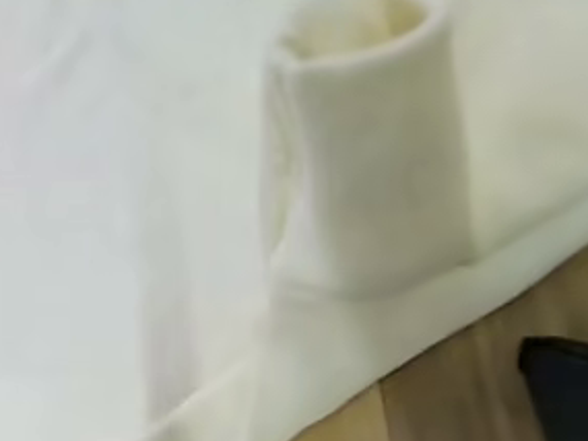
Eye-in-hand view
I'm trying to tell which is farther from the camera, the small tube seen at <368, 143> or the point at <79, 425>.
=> the point at <79, 425>
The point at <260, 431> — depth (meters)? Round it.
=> 0.12 m
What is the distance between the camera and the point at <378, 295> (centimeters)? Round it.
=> 11 cm
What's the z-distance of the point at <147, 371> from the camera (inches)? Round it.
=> 6 in
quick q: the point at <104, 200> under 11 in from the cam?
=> yep
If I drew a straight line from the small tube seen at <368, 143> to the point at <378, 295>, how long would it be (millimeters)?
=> 34 mm
